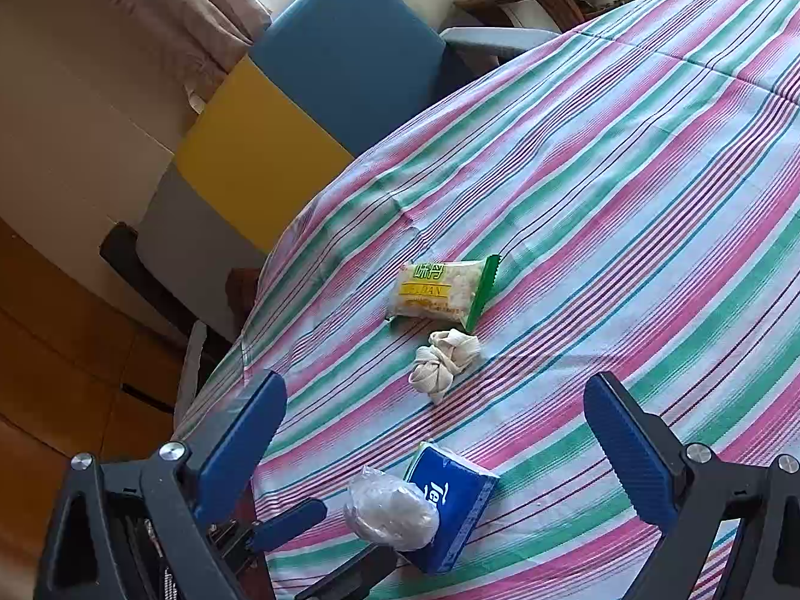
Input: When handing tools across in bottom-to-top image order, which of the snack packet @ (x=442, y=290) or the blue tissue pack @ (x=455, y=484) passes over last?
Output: the snack packet
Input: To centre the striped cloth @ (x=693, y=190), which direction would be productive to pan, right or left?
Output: right
